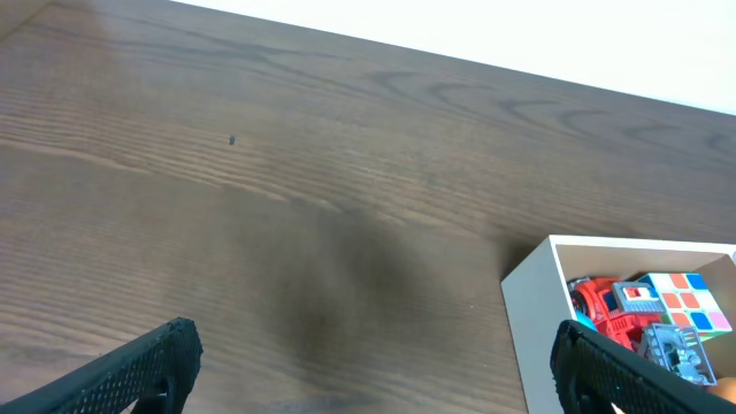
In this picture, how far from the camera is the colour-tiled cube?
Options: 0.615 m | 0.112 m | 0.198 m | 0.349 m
0.349 m
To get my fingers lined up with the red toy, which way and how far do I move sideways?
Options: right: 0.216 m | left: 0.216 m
right: 0.216 m
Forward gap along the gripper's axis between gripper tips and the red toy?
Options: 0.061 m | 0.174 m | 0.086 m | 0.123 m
0.174 m
